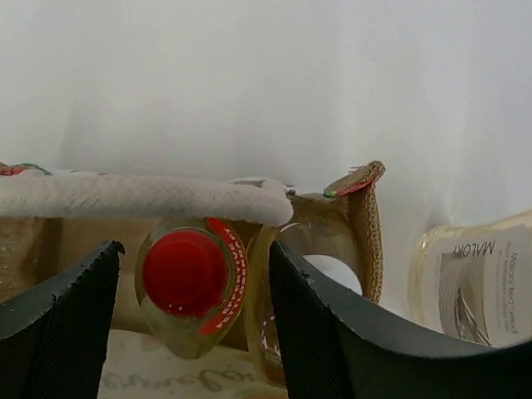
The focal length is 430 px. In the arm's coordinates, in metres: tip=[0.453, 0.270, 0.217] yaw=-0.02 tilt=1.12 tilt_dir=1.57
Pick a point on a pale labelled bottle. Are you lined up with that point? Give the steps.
Pale labelled bottle: pixel (479, 280)
Spot straight below the gripper: (191, 246)
Offset right in the image ≈ 0.160 m
Offset up in the image ≈ -0.009 m
Image right, in the arm's axes = (cos(yaw), sin(yaw)) = (cos(-0.02), sin(-0.02)) = (1.000, -0.020)
Image up, in the arm's axes = (-sin(yaw), cos(yaw)) = (0.020, 1.000)
Move = offset right * image right + offset up * image up = 0.160 * (1.000, -0.020) + (-0.009) * (0.020, 1.000) = (0.160, -0.012) m
Target = tip + move = (0.453, 0.270) + (0.160, -0.012) = (0.613, 0.258) m
Distance to move = sqrt(0.160^2 + (-0.012)^2) = 0.160 m
Lined up (within 0.02 m)? 0.160 >= 0.02, so no
